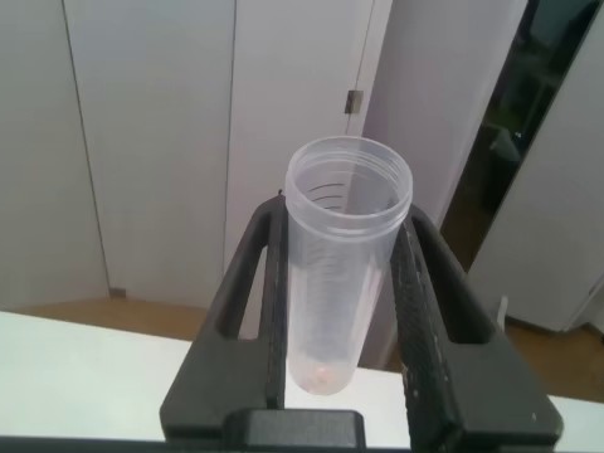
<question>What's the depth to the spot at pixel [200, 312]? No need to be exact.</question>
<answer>~145 cm</answer>
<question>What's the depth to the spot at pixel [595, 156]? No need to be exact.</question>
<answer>~116 cm</answer>
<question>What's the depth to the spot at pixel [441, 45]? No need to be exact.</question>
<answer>~82 cm</answer>
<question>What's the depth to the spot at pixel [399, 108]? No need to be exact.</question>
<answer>~93 cm</answer>
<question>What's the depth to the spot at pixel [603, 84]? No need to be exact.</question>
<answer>~106 cm</answer>
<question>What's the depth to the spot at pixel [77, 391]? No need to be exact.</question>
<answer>~39 cm</answer>
